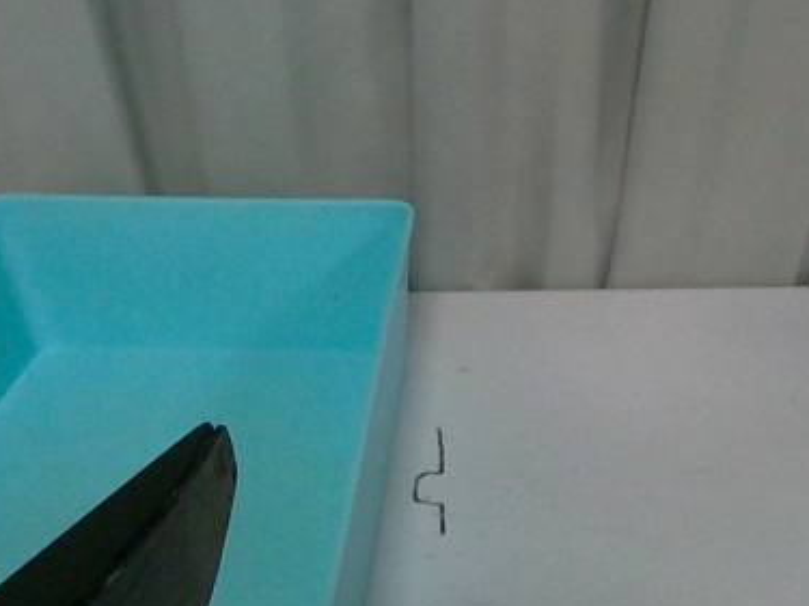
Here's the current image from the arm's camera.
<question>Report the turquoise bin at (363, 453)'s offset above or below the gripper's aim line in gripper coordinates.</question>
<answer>Shift 15.5 cm down.</answer>
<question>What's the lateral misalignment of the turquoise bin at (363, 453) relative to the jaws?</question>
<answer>Maybe 5.5 cm left.</answer>
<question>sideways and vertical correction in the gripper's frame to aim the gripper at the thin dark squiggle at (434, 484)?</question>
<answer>Go 3.6 cm left and 24.6 cm down.</answer>
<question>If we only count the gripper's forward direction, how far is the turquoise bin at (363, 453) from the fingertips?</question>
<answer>Around 16.1 cm to go.</answer>
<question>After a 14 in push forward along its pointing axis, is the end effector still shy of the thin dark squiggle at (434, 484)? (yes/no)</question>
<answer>no</answer>
